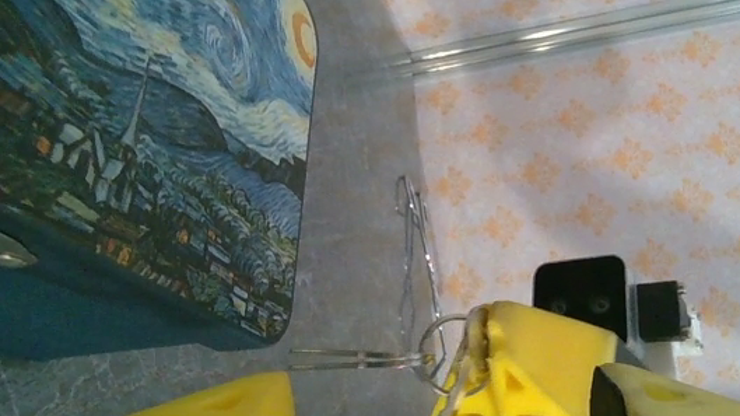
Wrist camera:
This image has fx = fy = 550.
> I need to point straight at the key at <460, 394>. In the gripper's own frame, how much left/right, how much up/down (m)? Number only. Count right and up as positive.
(0.003, -0.036)
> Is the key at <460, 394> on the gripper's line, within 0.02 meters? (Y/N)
N
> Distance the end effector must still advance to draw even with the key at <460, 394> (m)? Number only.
0.035
